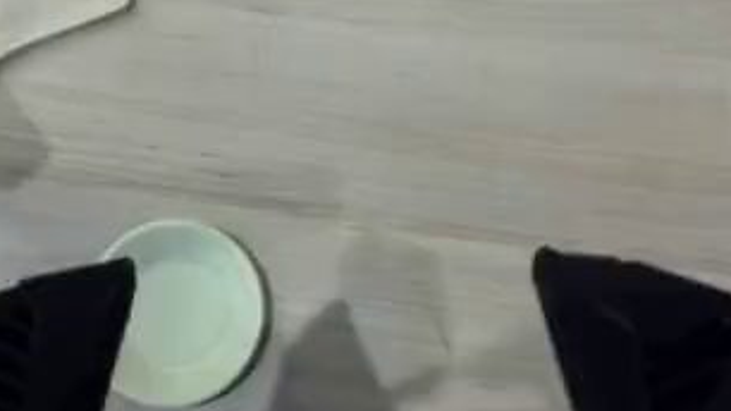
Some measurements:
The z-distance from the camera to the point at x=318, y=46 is 39.4 centimetres.
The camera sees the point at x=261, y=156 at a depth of 38.8 centimetres.
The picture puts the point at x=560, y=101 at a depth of 38.0 centimetres.
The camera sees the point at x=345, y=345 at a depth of 37.0 centimetres.
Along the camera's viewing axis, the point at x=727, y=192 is 36.7 centimetres out.
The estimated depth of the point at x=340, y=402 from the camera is 36.6 centimetres.
